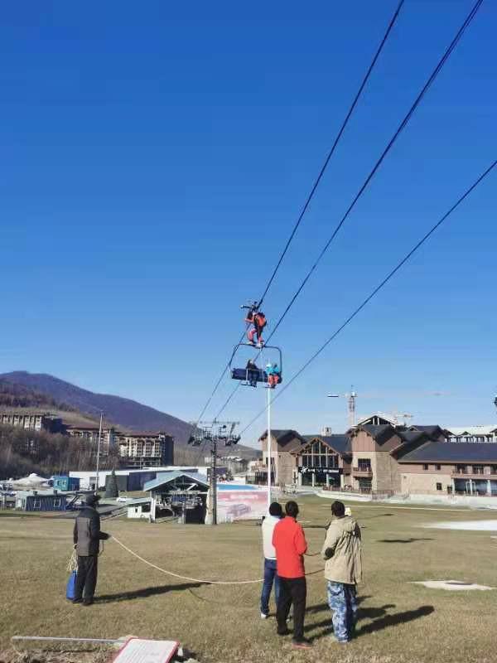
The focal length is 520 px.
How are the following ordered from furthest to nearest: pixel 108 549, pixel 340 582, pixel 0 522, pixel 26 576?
pixel 0 522
pixel 108 549
pixel 26 576
pixel 340 582

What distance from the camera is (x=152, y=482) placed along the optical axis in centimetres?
6731

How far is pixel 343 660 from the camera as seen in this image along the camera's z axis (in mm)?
8039

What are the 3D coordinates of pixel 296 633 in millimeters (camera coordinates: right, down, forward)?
(807, 5113, 8734)

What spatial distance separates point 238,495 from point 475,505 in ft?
136

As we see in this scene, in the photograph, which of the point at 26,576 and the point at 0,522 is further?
the point at 0,522

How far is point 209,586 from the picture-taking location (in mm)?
13016

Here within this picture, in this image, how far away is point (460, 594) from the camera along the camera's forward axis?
500 inches

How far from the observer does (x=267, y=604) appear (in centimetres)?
1016

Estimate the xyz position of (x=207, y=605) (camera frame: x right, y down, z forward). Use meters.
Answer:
(-0.88, 5.90, 11.12)

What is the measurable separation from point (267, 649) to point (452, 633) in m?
3.54

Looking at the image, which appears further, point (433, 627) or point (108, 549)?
point (108, 549)

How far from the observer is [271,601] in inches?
456

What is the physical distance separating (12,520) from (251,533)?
18969 millimetres

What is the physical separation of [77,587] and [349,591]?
5862mm

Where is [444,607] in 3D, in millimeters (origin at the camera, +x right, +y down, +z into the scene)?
(4270, 6021, 11242)

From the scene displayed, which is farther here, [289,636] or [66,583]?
[66,583]

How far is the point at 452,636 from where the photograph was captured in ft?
30.2

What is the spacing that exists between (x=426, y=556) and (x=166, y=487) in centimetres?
5148

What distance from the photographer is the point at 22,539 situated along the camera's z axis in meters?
22.6

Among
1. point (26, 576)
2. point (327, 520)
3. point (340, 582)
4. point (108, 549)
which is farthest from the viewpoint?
point (327, 520)

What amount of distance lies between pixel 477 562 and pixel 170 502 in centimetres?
5440

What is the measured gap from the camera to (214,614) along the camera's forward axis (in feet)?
34.1
